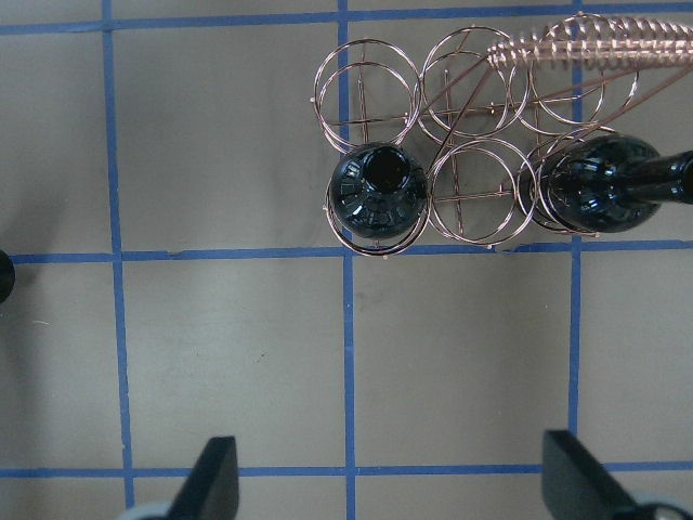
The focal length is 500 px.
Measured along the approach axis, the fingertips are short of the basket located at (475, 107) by 0.37 meters.
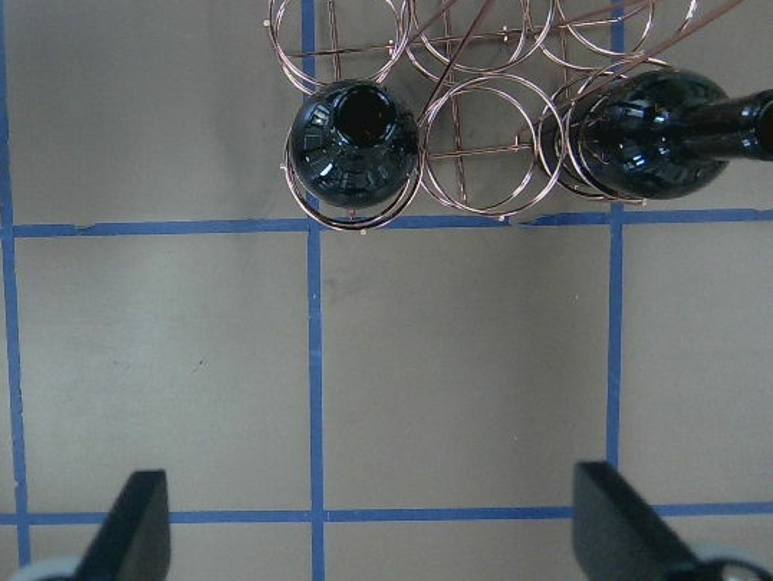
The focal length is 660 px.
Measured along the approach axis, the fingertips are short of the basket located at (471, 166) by 0.37 meters.
